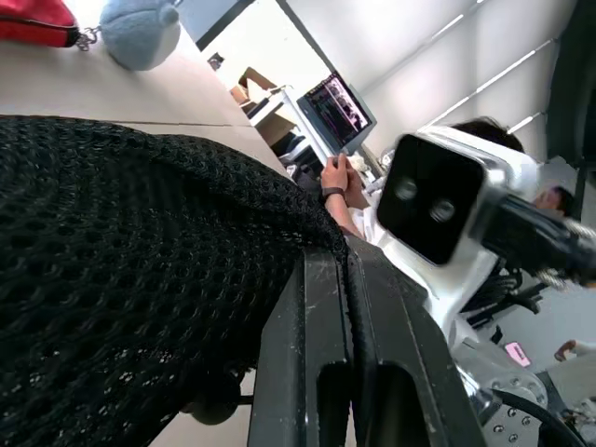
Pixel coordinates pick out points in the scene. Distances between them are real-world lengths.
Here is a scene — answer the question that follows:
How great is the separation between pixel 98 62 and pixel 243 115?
323 mm

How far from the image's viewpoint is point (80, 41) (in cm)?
32.9

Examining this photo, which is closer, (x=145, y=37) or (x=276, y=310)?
(x=276, y=310)

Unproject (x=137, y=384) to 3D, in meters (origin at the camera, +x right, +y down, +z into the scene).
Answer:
(-0.031, 0.030, 0.069)

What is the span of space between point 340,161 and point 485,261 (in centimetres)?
81.2

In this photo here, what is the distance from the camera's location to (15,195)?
73 mm

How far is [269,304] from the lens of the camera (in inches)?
3.45

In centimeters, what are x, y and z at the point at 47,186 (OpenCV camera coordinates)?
(-5.4, -0.8, 7.8)

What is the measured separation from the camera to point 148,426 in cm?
6.9

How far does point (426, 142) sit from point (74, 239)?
10.4 cm

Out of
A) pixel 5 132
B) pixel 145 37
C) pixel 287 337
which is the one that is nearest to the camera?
pixel 287 337

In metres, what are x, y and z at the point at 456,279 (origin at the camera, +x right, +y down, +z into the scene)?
(0.057, 0.020, 0.133)

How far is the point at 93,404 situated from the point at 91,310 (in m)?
0.017

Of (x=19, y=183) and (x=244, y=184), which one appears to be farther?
(x=244, y=184)

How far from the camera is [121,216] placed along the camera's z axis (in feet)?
0.262

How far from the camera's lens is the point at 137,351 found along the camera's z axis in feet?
0.232

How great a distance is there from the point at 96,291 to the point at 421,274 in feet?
0.343

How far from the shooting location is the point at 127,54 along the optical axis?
371 mm

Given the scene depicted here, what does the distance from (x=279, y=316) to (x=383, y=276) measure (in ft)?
0.085

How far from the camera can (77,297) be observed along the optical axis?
0.068 m

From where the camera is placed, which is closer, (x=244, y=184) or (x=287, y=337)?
(x=287, y=337)

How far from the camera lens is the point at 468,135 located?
13.6 cm

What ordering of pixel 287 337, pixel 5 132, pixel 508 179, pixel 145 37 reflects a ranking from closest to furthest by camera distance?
pixel 287 337
pixel 5 132
pixel 508 179
pixel 145 37
